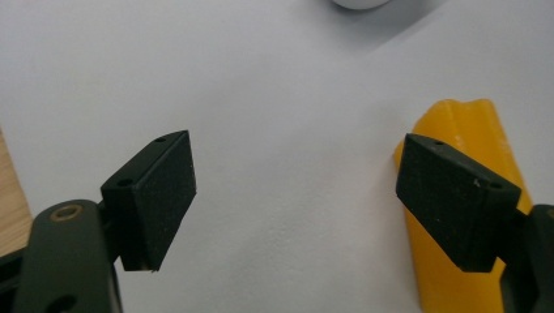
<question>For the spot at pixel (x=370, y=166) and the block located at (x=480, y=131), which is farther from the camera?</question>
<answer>spot at pixel (x=370, y=166)</answer>
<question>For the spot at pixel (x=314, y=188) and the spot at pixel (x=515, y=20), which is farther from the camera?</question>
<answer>spot at pixel (x=515, y=20)</answer>
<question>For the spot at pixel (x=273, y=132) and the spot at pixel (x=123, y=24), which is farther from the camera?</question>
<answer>spot at pixel (x=123, y=24)</answer>
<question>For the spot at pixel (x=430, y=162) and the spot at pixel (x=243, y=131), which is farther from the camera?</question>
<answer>spot at pixel (x=243, y=131)</answer>
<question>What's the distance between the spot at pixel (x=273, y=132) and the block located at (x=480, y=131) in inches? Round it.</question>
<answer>5</answer>
